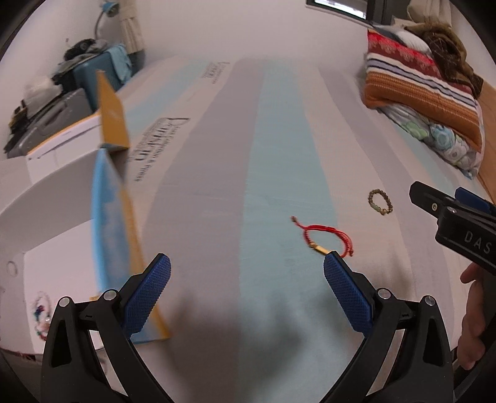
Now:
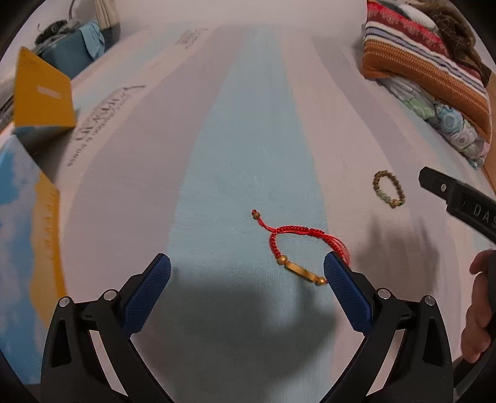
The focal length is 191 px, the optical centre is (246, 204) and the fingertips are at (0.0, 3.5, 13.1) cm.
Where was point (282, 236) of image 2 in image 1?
[311, 231]
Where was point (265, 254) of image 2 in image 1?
[302, 242]
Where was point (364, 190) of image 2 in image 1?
[362, 203]
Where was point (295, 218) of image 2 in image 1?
[318, 221]
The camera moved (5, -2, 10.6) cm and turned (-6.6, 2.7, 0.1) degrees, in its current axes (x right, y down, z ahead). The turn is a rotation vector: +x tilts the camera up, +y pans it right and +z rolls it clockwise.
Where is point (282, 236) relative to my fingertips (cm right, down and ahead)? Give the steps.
In image 1: (311, 231)
Lens distortion: too large to triangulate
Depth by eye ≈ 16.7 cm
Right of the camera = (x − centre x) × depth / focal length = (282 − 246) × 16.7 / 191 = 3.1 cm
Down from the camera = (y − centre y) × depth / focal length = (236 − 204) × 16.7 / 191 = 2.8 cm
From the fingertips = (right, down, depth) − fingertips = (3.1, 2.8, 16.7) − (0.0, 3.5, 13.1) = (3.1, -0.7, 3.6) cm
Between the fingers? no
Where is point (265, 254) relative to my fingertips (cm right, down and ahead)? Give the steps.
In image 1: (302, 242)
Lens distortion: small
Without the rotation = (302, 242) rotated by (6.6, -2.7, -0.1) degrees = (292, 219)
Parallax in y = 219 − 254 = -35 px
Pixels from centre = 219 − 204 = 15 px
Depth = (focal length × move down − pixels from centre × move ahead) / parallax = (191 × (-2) − 15 × 10.6) / (-35) = (-382 − 159) / (-35) = -541 / (-35) = 15.5 cm
Right of the camera ≈ 1.6 cm
Down from the camera ≈ 4.2 cm
From the fingertips = (right, down, depth) − fingertips = (1.6, 4.2, 15.5) − (0.0, 3.5, 13.1) = (1.6, 0.7, 2.4) cm
Between the fingers? no
